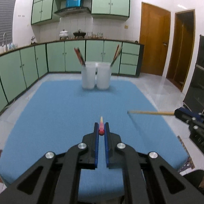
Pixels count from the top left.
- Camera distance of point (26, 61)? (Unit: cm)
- Roughly 135.1 cm.
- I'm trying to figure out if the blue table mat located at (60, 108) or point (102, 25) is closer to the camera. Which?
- The blue table mat located at (60, 108).
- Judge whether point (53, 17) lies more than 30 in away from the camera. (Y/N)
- Y.
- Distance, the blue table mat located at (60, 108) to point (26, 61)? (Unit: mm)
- Roughly 1664 mm.
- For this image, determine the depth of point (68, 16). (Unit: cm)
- Roughly 188.8 cm.
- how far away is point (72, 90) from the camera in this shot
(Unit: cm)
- Roughly 50.1 cm.
